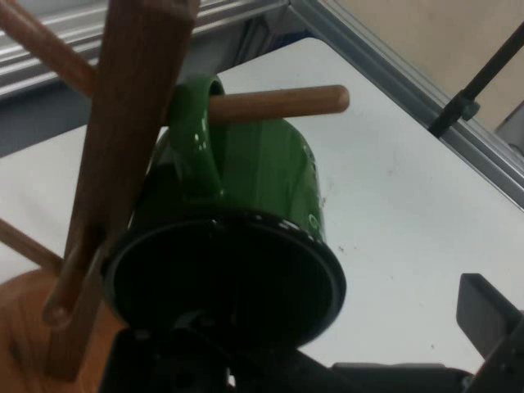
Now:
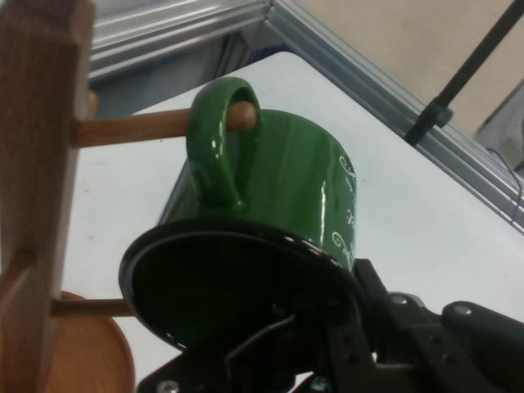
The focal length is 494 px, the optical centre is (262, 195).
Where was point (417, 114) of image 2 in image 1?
[442, 107]
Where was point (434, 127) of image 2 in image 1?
[458, 120]
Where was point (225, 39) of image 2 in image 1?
[247, 24]
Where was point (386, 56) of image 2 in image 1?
[411, 47]
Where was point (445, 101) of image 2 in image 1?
[472, 95]
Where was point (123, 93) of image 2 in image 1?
hidden
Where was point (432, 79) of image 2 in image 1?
[457, 71]
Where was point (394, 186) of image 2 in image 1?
[419, 178]
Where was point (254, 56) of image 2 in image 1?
[277, 41]
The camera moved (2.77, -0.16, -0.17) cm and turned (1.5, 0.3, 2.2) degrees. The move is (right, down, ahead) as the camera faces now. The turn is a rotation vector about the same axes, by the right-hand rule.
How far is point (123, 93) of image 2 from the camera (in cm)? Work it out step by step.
Match in image 1: hidden, so can't triangulate
Depth by eye ≈ 89.1 cm
